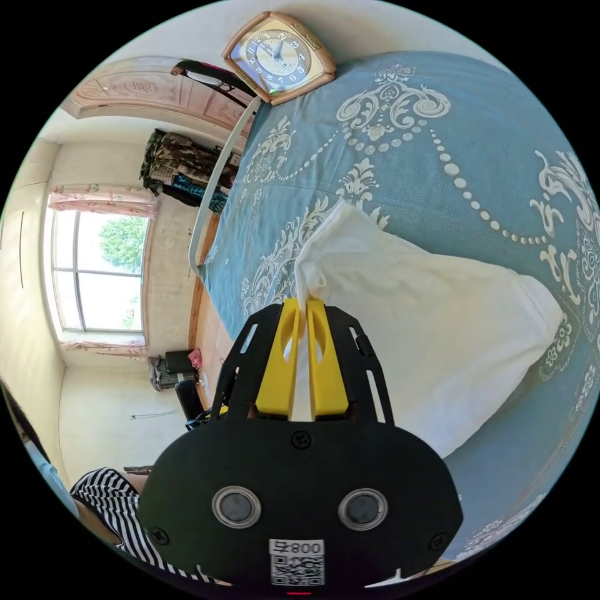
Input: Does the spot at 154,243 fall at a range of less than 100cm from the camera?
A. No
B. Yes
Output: A. No
